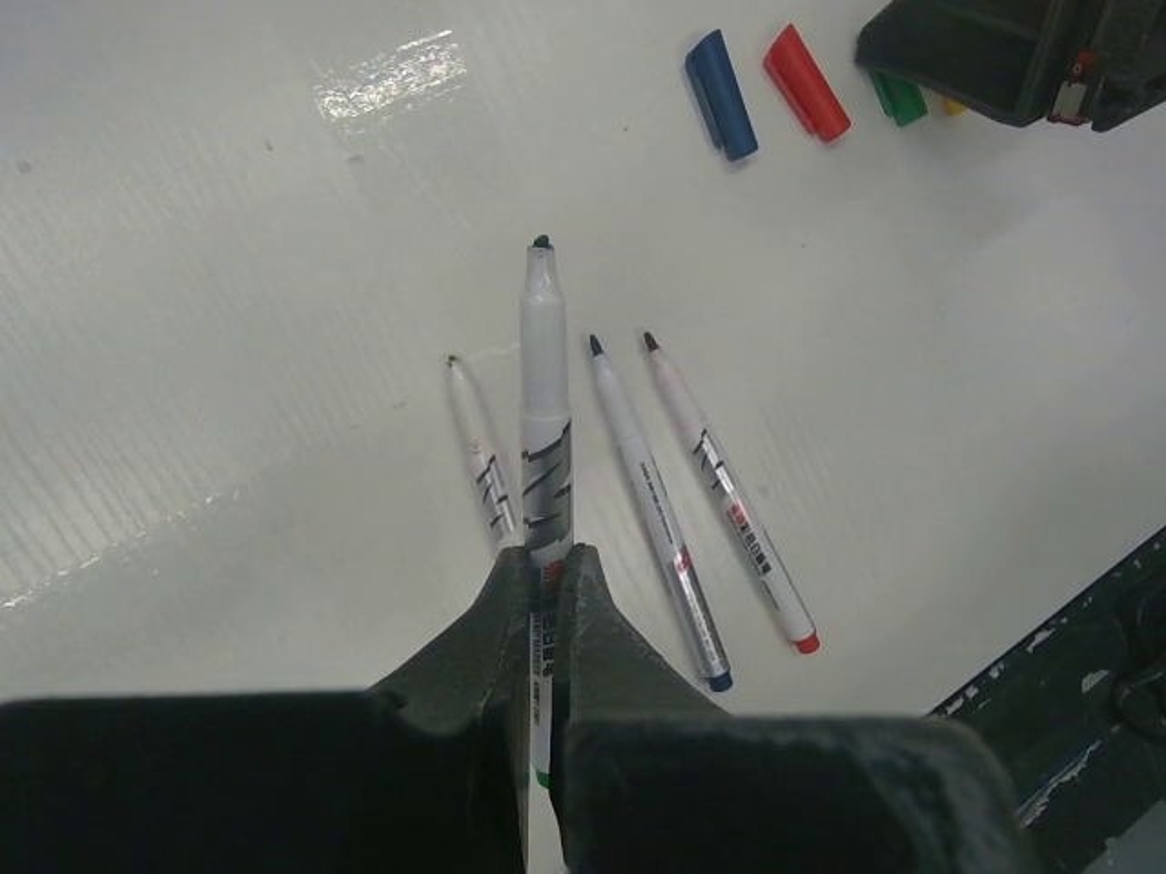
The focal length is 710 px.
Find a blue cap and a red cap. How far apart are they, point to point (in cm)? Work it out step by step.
Blue cap: at (705, 64), depth ≈ 23.8 cm
Red cap: at (791, 68), depth ≈ 24.9 cm
Difference across the image ≈ 3.2 cm
Depth difference = 24.9 - 23.8 = 1.1 cm
Straight-line distance = √(difference across the image² + depth difference²) = √(3.2² + 1.1²) = 3.4 cm
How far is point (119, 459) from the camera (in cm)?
19.6
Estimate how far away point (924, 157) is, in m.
0.279
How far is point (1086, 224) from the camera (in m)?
0.310
